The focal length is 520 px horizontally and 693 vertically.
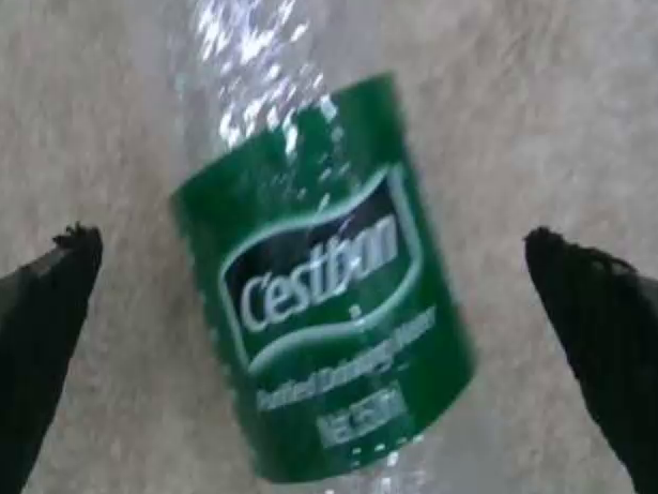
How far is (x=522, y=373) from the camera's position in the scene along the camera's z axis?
0.612 feet

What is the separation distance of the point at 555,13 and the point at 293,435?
0.486 ft

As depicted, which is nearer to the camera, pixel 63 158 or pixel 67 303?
pixel 67 303

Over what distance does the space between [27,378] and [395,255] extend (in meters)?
0.072

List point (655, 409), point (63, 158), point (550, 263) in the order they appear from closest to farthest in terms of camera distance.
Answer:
point (655, 409) < point (550, 263) < point (63, 158)

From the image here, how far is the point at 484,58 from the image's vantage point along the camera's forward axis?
0.595 ft

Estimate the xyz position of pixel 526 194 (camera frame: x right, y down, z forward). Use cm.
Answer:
(6.7, -1.3, 18.7)

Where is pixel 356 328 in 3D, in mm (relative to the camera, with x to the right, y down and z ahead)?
(5, 12, 106)

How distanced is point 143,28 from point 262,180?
0.072 m

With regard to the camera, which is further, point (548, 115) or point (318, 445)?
point (548, 115)

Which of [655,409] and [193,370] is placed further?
[193,370]

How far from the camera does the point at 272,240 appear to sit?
10.4cm

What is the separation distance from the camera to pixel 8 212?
138 millimetres

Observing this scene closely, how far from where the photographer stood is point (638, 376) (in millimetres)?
97

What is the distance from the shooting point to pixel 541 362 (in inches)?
7.43

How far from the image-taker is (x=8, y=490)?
0.080 meters

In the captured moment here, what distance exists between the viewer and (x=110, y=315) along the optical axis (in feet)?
0.481

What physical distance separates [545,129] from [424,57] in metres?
0.048

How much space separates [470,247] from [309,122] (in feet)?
0.308

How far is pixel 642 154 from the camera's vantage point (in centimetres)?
20.0

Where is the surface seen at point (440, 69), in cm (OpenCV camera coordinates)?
(3.6, -4.4, 17.7)

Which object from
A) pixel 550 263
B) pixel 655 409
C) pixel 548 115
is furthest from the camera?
pixel 548 115
